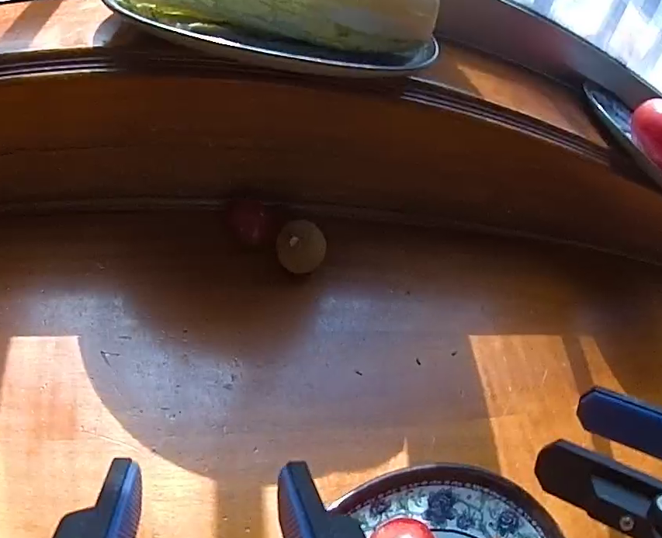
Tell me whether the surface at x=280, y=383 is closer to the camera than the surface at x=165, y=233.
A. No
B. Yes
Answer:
B
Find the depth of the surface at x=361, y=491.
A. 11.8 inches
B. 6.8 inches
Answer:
B
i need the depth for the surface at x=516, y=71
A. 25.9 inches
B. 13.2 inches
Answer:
B
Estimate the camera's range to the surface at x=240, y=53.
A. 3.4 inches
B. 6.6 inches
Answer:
B
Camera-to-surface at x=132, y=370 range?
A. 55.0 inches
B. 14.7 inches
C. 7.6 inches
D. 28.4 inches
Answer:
C
